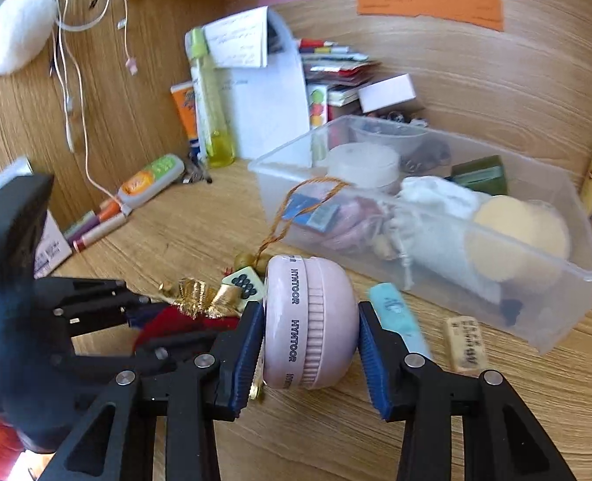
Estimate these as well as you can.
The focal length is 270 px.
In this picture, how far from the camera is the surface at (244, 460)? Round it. Its depth is about 0.11 m.
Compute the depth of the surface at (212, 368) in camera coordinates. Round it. Around 0.07 m.
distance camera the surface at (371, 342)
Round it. Close to 0.08 m.
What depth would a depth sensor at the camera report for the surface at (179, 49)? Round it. Depth: 0.34 m.
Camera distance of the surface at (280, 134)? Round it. That's 0.35 m.
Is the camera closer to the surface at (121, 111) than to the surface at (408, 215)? No.
